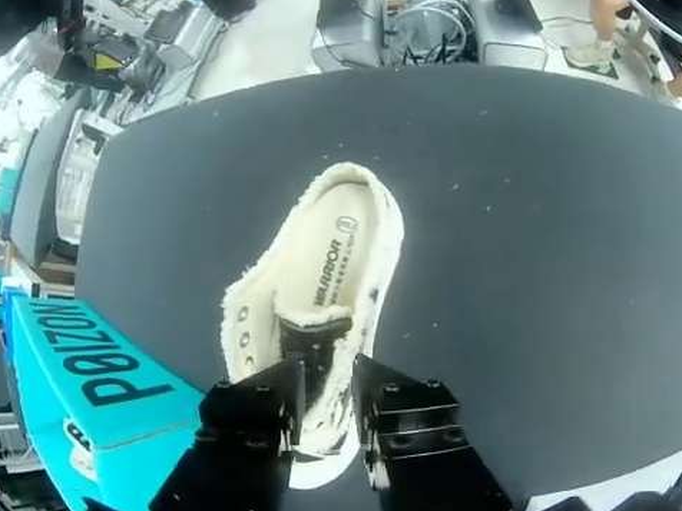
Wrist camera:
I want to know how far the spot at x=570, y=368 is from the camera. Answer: About 7.0 inches from the camera.
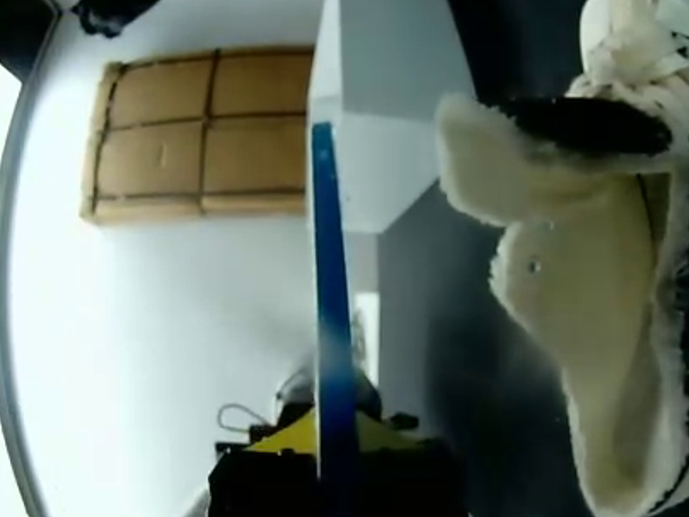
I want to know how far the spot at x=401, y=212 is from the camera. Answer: About 22.4 inches from the camera.
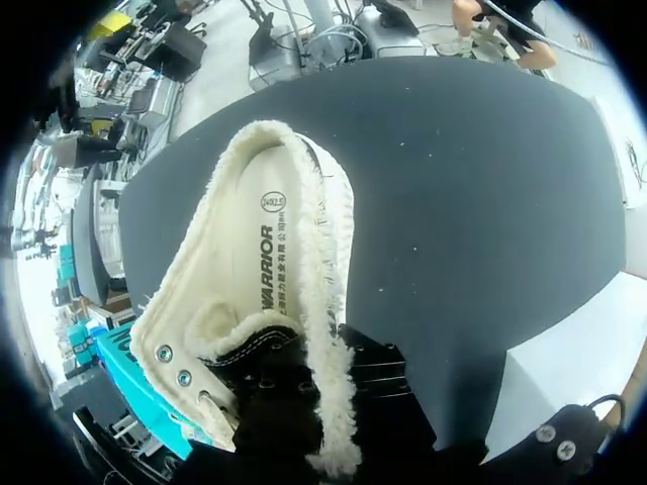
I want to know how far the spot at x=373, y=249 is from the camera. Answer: About 8.4 inches from the camera.
